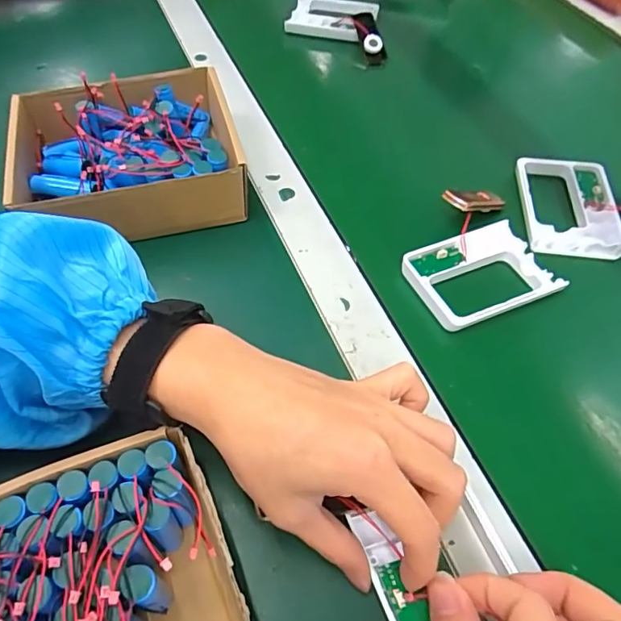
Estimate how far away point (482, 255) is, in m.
0.358
